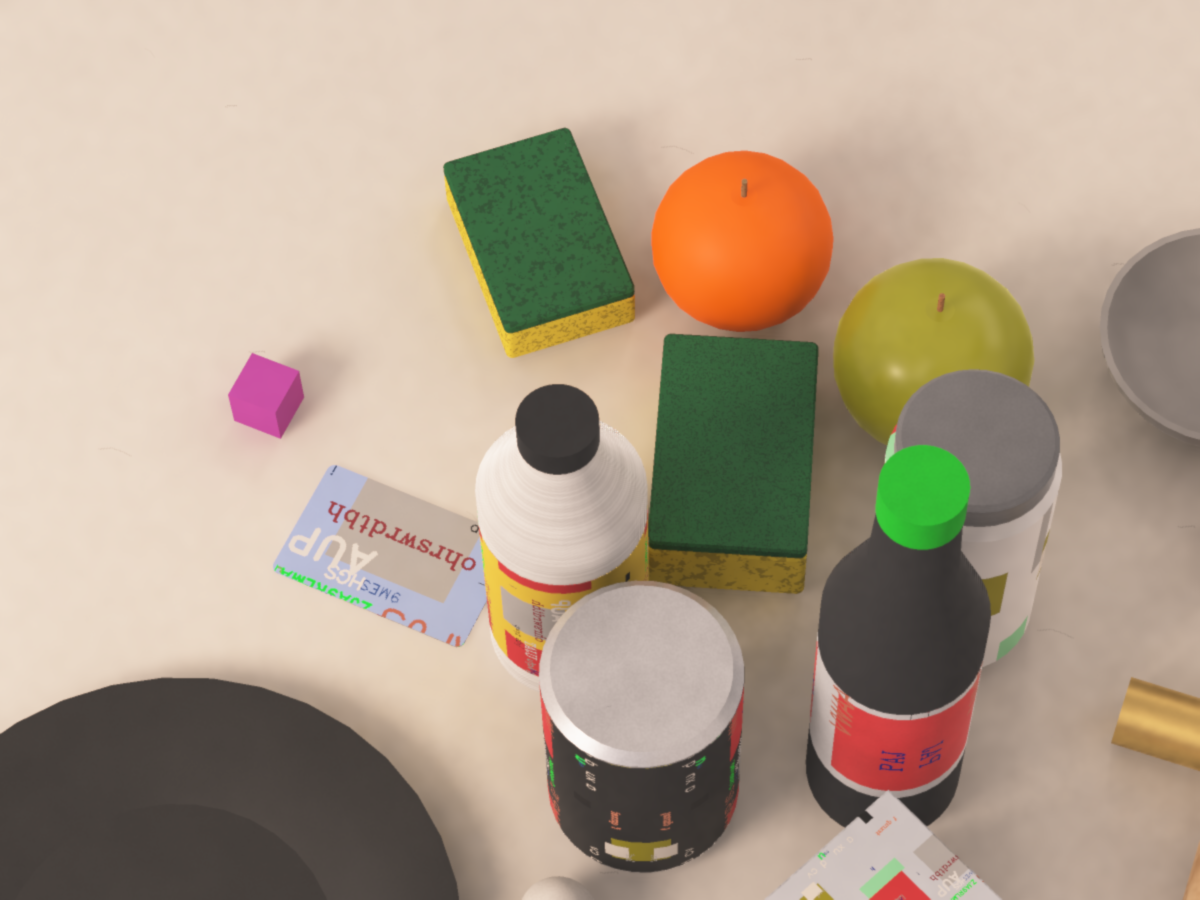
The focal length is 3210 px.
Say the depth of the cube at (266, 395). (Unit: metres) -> 1.31 m
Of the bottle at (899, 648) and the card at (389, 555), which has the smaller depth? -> The bottle
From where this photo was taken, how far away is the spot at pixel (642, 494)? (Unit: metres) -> 1.18 m
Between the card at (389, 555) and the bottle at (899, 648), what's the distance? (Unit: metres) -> 0.27 m
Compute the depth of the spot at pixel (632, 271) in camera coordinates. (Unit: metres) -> 1.36 m
